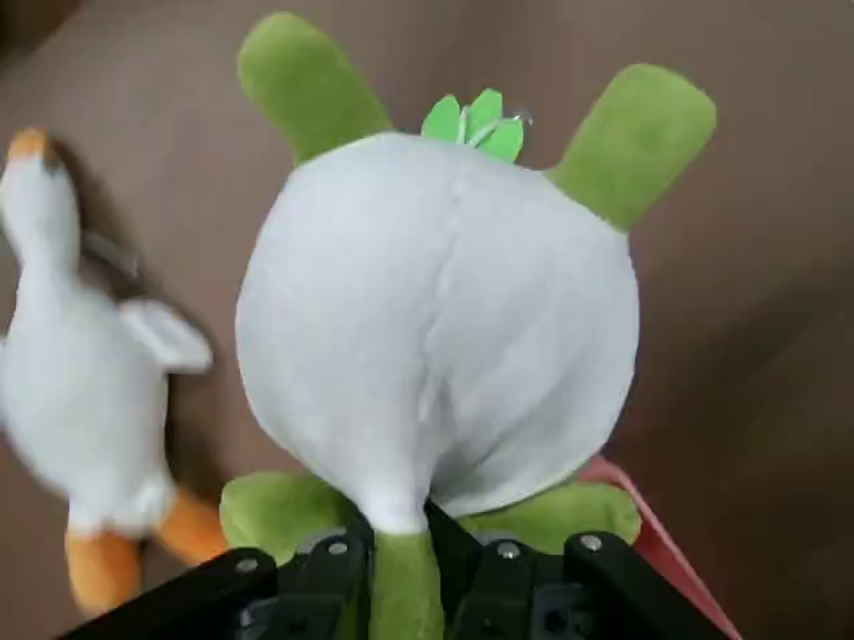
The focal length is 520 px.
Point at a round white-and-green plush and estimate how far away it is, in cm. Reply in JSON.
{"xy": [437, 307], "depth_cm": 12.3}
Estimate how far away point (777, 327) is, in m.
0.369
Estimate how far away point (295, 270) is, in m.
0.130
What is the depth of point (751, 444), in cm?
38.0
